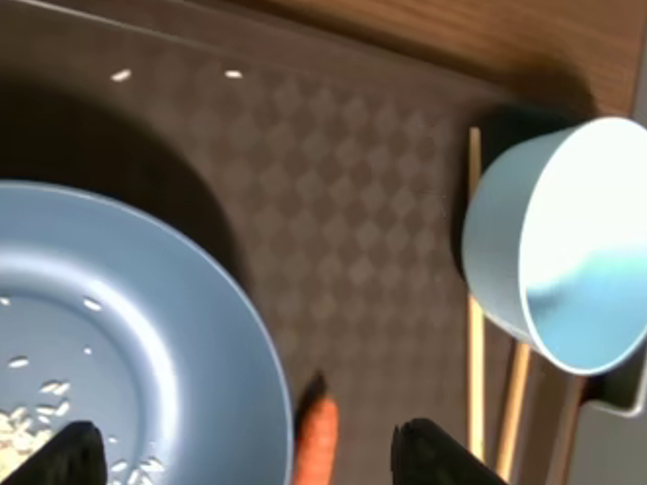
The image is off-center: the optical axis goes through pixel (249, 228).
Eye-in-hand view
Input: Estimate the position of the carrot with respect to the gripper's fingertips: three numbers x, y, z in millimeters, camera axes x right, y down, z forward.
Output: [32, 53, 186]
